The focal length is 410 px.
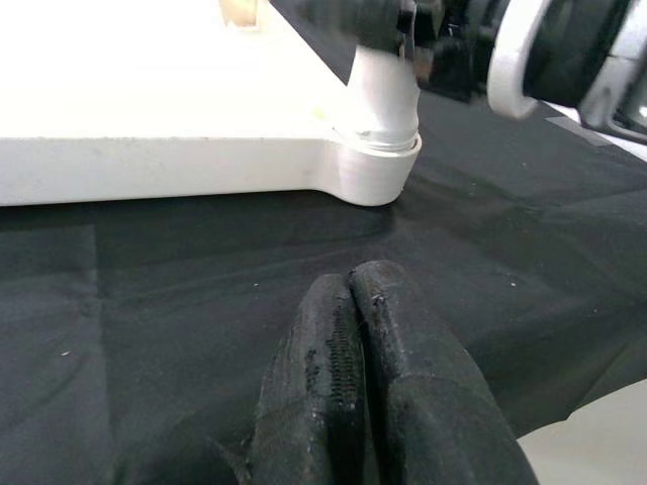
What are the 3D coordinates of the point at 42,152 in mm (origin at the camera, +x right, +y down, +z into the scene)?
(-126, -40, 182)

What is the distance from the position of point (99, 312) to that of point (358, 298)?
0.405 ft

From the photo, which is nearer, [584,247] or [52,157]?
[52,157]

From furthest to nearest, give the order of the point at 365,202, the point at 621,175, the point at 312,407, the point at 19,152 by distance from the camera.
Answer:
1. the point at 621,175
2. the point at 365,202
3. the point at 19,152
4. the point at 312,407

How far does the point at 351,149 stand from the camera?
0.741ft

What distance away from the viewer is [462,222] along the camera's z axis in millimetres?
254

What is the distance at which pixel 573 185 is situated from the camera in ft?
1.077

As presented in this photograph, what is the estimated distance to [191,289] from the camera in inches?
6.96

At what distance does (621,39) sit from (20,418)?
0.230 metres

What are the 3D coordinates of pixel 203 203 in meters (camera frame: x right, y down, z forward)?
(-0.067, -0.021, 0.223)

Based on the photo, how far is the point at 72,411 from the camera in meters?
0.130

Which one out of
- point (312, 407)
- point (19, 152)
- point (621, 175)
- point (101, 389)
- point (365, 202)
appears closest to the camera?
point (312, 407)

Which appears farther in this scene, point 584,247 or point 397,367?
point 584,247

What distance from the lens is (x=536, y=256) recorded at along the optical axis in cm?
24.2

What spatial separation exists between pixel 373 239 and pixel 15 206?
0.176 metres

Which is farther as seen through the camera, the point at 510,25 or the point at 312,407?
the point at 510,25

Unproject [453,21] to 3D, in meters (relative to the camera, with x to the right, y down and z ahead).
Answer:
(0.048, -0.084, 0.156)

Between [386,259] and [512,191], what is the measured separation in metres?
0.140

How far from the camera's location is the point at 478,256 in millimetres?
232

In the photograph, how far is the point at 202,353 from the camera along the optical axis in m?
0.155

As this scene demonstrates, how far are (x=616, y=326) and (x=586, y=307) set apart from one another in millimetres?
28

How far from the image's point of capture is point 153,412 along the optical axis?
0.135m

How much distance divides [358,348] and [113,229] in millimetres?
166
